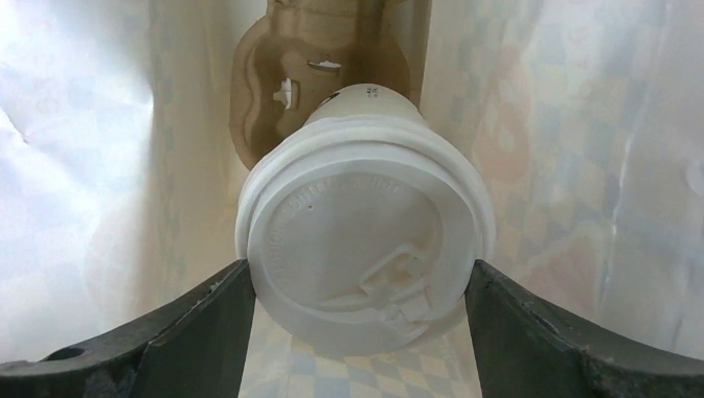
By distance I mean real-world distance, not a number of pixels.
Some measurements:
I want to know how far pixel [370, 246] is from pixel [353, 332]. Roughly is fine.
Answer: roughly 0.03 m
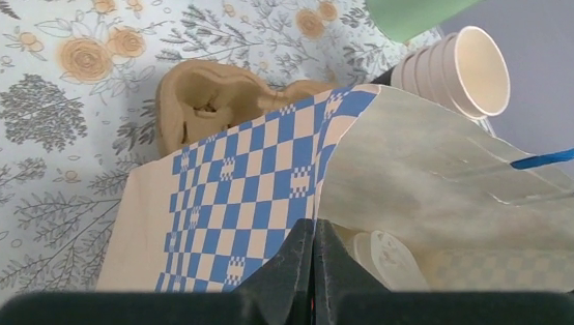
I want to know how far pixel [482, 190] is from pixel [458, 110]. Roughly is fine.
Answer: roughly 0.13 m
